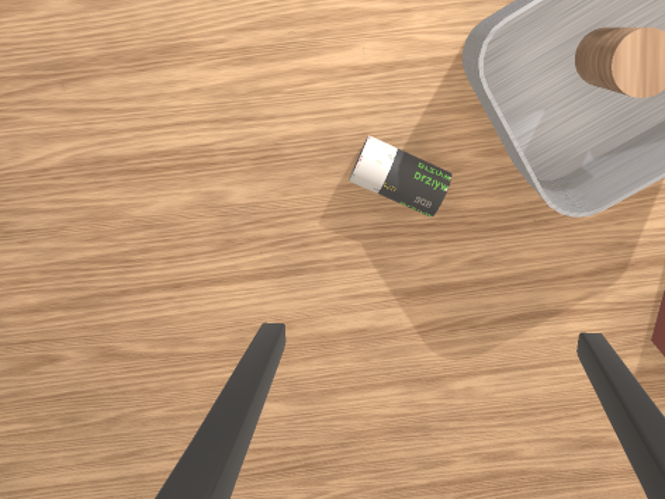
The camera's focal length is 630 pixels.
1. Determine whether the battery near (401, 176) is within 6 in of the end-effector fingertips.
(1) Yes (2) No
2
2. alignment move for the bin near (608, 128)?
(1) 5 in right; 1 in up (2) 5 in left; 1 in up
1
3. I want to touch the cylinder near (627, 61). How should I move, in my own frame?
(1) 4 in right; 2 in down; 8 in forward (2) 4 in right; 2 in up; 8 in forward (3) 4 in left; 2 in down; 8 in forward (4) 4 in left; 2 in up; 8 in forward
2
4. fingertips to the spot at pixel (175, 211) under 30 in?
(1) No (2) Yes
2
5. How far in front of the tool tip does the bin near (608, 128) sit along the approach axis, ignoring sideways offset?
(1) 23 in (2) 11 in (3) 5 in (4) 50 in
2
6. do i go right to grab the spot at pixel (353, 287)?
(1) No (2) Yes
1
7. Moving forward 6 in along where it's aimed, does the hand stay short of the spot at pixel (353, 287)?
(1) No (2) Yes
2
